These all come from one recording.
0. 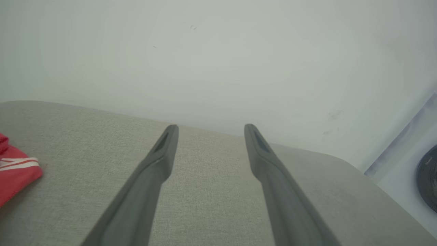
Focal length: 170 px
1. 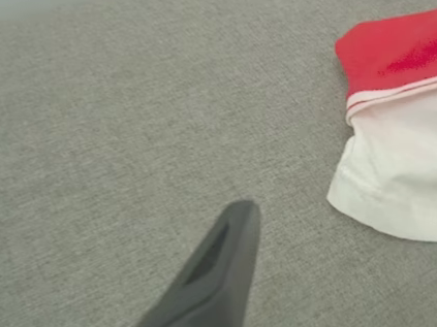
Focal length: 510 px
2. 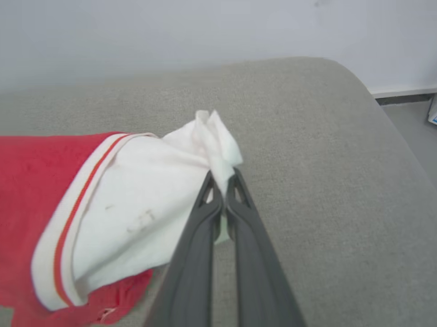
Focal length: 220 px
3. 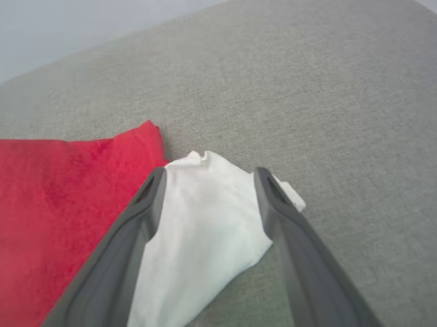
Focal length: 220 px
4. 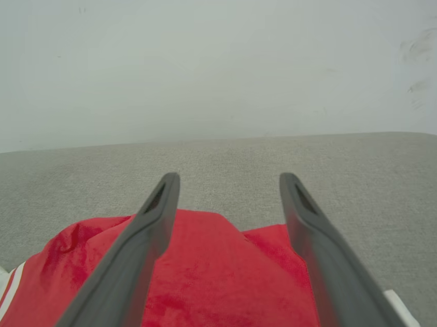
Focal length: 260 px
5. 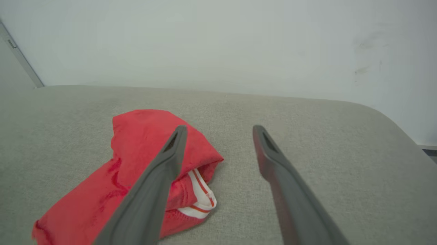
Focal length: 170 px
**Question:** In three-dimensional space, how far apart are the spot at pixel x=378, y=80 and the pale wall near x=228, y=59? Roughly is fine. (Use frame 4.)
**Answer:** The distance from the spot at pixel x=378, y=80 to the pale wall near x=228, y=59 is 352 millimetres.

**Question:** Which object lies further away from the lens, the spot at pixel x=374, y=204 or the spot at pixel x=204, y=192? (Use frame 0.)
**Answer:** Ranking the spot at pixel x=374, y=204 and the spot at pixel x=204, y=192 by depth, the farther comes out as the spot at pixel x=374, y=204.

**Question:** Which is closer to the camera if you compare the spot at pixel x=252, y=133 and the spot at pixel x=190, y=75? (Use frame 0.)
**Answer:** When the spot at pixel x=252, y=133 and the spot at pixel x=190, y=75 are compared by distance to the camera, the closer is the spot at pixel x=252, y=133.

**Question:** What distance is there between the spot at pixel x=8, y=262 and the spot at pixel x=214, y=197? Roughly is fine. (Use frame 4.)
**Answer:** distance from the spot at pixel x=8, y=262 to the spot at pixel x=214, y=197 is roughly 249 millimetres

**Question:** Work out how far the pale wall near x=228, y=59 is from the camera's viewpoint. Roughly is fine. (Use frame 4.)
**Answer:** The range from the camera to the pale wall near x=228, y=59 is 589 millimetres.

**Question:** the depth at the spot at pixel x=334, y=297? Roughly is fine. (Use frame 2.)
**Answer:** By my estimate, the spot at pixel x=334, y=297 is 203 millimetres from the camera.

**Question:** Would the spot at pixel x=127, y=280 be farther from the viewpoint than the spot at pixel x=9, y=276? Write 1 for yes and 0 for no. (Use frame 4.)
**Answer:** 0

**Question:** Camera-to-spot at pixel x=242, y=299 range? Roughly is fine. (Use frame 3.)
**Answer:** The spot at pixel x=242, y=299 appears at a camera distance of 130 millimetres.

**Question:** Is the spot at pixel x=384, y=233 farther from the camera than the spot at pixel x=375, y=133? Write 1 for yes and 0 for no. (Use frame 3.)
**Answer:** 0

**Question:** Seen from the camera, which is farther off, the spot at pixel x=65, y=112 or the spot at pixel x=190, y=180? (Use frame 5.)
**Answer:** Of the spot at pixel x=65, y=112 and the spot at pixel x=190, y=180, the more distant from the viewpoint is the spot at pixel x=65, y=112.

